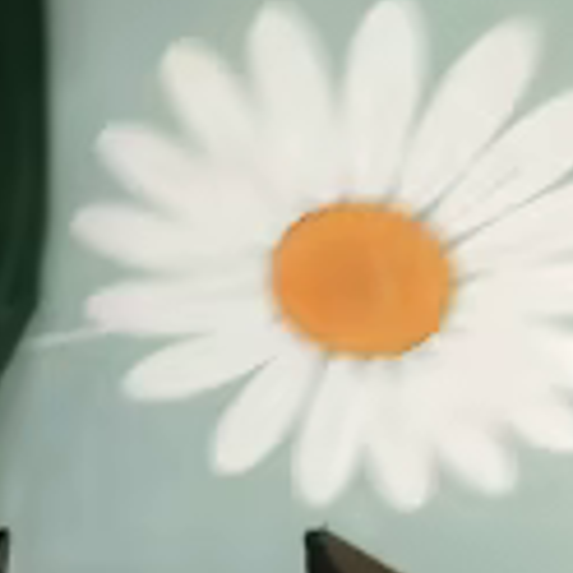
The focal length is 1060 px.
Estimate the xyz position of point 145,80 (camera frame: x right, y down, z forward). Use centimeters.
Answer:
(-2.8, -4.0, 20.8)

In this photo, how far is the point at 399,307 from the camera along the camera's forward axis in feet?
0.745

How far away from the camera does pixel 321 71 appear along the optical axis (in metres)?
0.205

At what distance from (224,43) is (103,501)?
0.120m

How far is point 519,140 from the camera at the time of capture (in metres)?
0.209

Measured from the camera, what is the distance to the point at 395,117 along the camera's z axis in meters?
0.209

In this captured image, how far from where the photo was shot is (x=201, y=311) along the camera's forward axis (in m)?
0.232

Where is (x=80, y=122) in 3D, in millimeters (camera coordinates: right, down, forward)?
(-41, -33, 213)

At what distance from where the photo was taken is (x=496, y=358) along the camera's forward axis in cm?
23.1

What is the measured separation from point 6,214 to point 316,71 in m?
0.072

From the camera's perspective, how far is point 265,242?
0.730ft

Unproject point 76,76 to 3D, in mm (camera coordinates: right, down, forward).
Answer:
(-41, -42, 209)

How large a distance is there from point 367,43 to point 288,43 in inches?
0.57

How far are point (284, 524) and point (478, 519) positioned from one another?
46mm

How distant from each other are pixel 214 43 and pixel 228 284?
5.1 centimetres

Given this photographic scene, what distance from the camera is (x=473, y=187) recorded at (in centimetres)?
21.4

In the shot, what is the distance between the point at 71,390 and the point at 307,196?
0.075 m

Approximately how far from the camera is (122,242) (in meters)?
0.225
